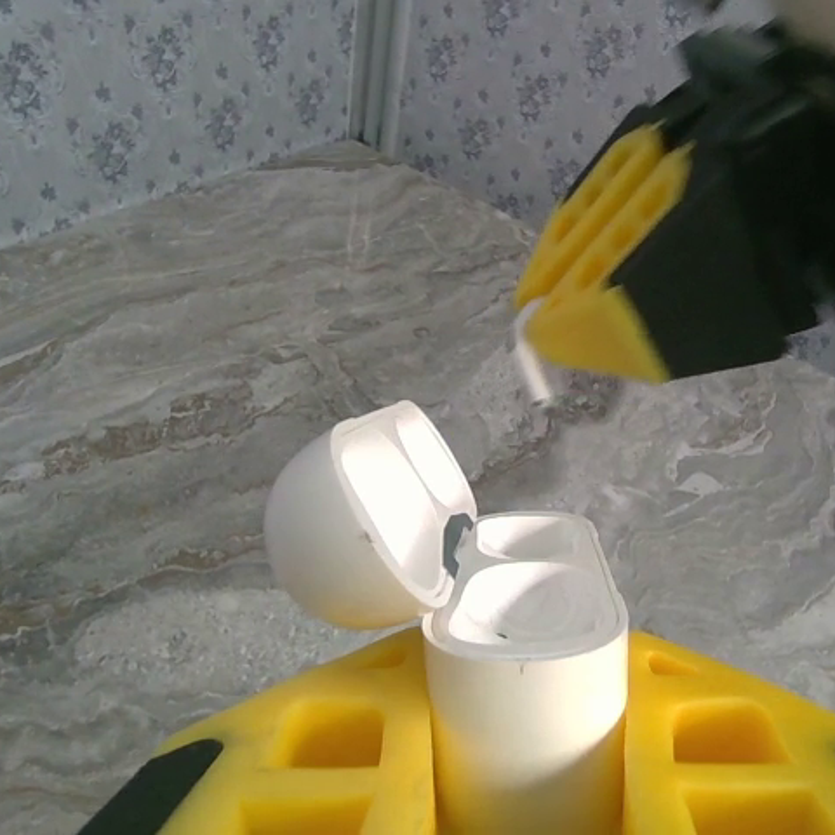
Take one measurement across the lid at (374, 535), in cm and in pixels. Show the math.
Physical span ~ 2.2 cm
Edges: (332, 429), (408, 620)
Span in the image = sqrt((408 - 332)**2 + (620 - 429)**2) = 206 px
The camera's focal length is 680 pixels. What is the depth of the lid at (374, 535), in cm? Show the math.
Depth = focal length * physical span / span in the image = 680 * 2.2 / 206 = 7.3 cm
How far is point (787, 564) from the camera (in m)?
0.439
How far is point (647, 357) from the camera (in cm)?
16.8
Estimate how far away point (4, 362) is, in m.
0.406
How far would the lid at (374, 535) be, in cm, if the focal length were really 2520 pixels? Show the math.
Depth = focal length * physical span / span in the image = 2520 * 2.2 / 206 = 26.9 cm
